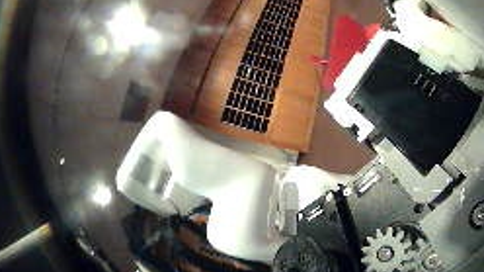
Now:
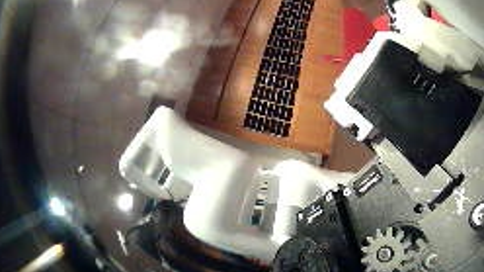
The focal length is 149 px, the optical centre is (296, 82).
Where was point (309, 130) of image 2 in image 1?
[287, 127]
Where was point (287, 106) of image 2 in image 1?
[267, 102]
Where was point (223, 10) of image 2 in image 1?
[207, 2]
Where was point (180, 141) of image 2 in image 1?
[198, 156]
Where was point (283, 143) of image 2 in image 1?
[261, 140]
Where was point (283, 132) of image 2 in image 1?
[262, 128]
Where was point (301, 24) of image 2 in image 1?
[287, 20]
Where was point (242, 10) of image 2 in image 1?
[228, 2]
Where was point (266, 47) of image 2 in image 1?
[249, 41]
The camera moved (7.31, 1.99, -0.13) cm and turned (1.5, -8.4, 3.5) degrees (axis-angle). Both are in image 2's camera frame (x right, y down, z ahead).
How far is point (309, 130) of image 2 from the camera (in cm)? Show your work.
In image 1: (287, 127)
Lens distortion: small
Corrected for the turn = (287, 127) rotated by (-1.5, 8.4, -3.5) degrees = (312, 131)
Disparity in x = 312 - 309 = 3 px, too small to triangulate
Depth: about 290.7 cm
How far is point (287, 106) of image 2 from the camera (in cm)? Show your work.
In image 1: (267, 102)
Lens distortion: small
Corrected for the turn = (267, 102) rotated by (-1.5, 8.4, -3.5) degrees = (290, 107)
Disparity in x = 290 - 287 = 3 px, too small to triangulate
Depth: about 302.5 cm
